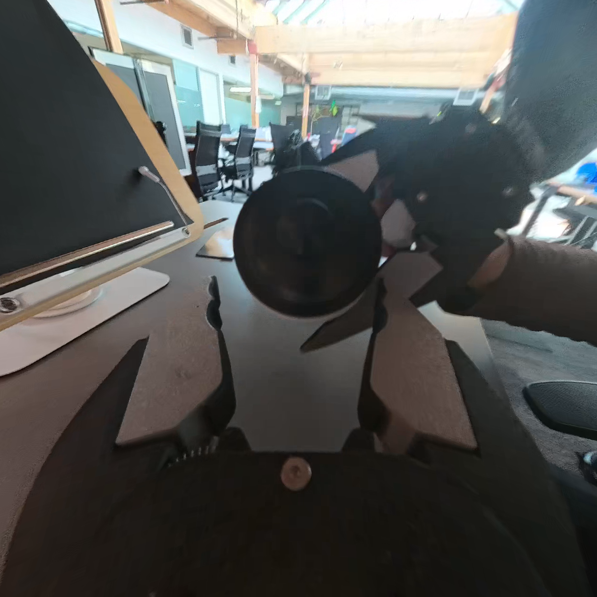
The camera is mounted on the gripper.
What distance is the point at column 299, row 312 from the camera at? (in inches) Round it. Spell it out.
Four inches
Quick one: depth of the cap located at column 307, row 242? (in inches) Round it. Spell it out.
Four inches
Estimate the distance from the camera to the point at column 499, row 184. (in inches) Round it. Spell it out.
Five inches
Next, the distance between the point at column 493, row 344 and the cap located at column 307, row 242. (in inches) Round it. Spell it out.
Seventy-three inches
